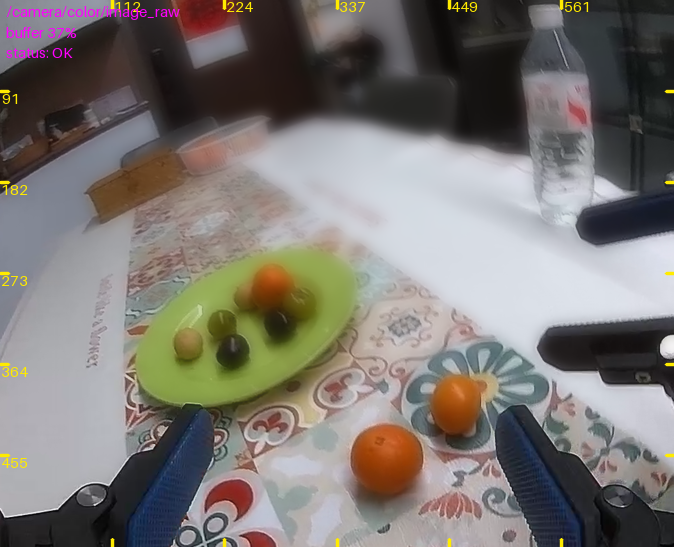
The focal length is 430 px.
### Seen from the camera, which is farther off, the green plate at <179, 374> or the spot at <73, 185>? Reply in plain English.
The spot at <73, 185> sits farther back.

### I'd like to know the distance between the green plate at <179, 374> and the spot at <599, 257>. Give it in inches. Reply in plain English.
15.2 inches or so.

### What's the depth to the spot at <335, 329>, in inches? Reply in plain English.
Roughly 12.6 inches.

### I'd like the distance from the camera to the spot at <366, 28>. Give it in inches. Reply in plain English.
Its depth is about 82.4 inches.

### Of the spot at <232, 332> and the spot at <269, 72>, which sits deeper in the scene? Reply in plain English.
Farther: the spot at <269, 72>

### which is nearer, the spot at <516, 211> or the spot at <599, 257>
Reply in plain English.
It looks like the spot at <599, 257> is nearer.

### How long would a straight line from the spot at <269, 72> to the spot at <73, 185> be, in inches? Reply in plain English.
Just about 50.5 inches.

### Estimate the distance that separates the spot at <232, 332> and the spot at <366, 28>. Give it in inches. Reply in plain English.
88.3 inches

